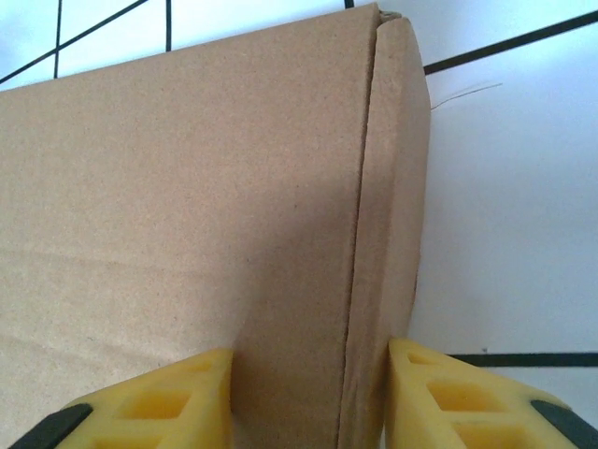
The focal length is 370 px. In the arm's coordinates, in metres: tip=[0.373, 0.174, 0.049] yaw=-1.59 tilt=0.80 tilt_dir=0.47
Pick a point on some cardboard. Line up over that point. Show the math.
Cardboard: pixel (206, 196)
Going straight down, the gripper lands at: (306, 364)
Error right in the picture ≈ -0.026 m
Error up in the picture ≈ 0.046 m
Picture right, in the arm's axes = (cos(yaw), sin(yaw)) = (cos(-1.59), sin(-1.59)) = (-0.019, -1.000)
Picture up, in the arm's axes = (-sin(yaw), cos(yaw)) = (1.000, -0.019)
Move = error right × picture right + error up × picture up = -0.026 × (-0.019, -1.000) + 0.046 × (1.000, -0.019) = (0.046, 0.025) m
Goal = tip + move = (0.373, 0.174) + (0.046, 0.025) = (0.419, 0.199) m
Distance to move = √(0.046² + 0.025²) = 0.052 m
Lined up before the move (within 0.02 m)? 0.052 ≥ 0.02, so no
